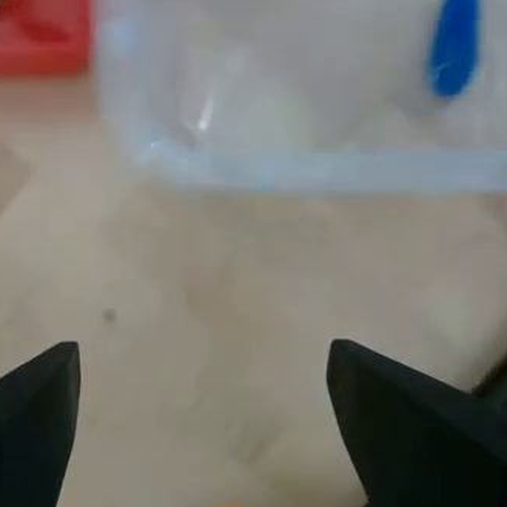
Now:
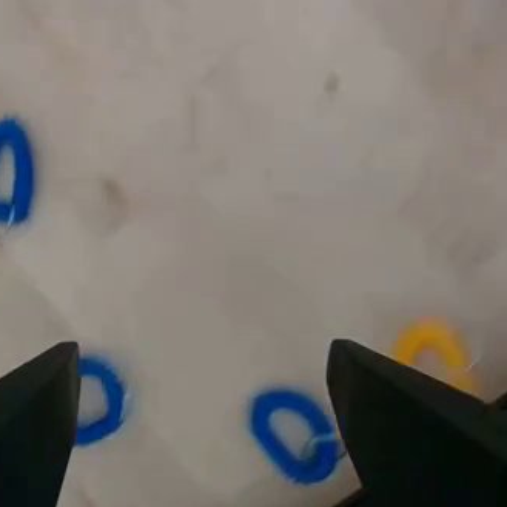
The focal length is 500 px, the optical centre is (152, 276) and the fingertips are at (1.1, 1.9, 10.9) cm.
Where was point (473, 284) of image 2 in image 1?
[259, 468]
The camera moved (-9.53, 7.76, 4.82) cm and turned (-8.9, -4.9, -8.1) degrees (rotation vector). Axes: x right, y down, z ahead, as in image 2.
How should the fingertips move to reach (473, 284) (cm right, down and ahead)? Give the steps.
Same point in image 1: (259, 468)
Lens distortion: small
With the camera's turn undone = (259, 468) rotated by (8.9, 4.9, 8.1) degrees = (276, 402)
Disparity in x = 276 - 473 = -197 px
Pixels from centre = 276 - 152 = 124 px
Depth = (focal length × move right - pixels from centre × move ahead) / disparity = (500 × (-9.53) - 124 × 4.82) / (-197) = (-4765 - 597.68) / (-197) = -5362.68 / (-197) = 27.2 cm
Right of the camera ≈ 17.7 cm
Down from the camera ≈ 0.4 cm
From the fingertips = (right, down, depth) - fingertips = (17.7, 0.4, 27.2) - (1.1, 1.9, 10.9) = (16.6, -1.5, 16.3) cm
Between the fingers? no
